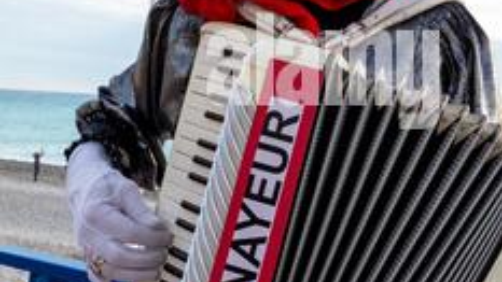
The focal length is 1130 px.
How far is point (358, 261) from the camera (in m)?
1.16
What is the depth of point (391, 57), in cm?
128.8
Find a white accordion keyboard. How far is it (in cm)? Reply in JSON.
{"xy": [188, 179], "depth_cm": 119.4}
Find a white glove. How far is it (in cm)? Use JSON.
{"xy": [113, 222], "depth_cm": 124.8}
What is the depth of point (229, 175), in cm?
113.5
